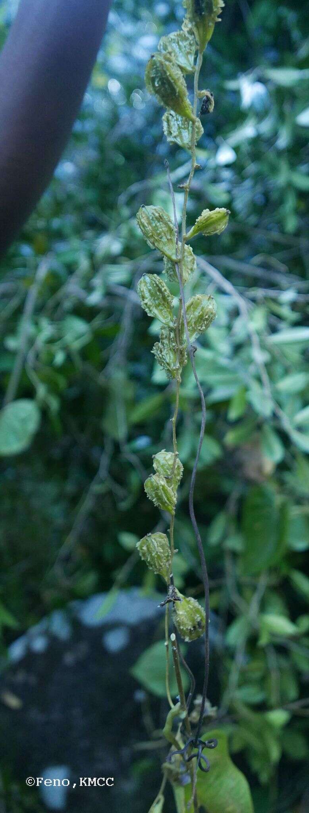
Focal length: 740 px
What's the z-distance of the hanging vine stem at pixel (x=176, y=353) from the camera? Report lengths in mm. Just the number. 262
Camera distance of point (x=201, y=311)? Report lengths in mm. Just the number. 264
distance camera the green winged seed capsule at pixel (x=167, y=85)
Report lengths in mm. Just the number. 251
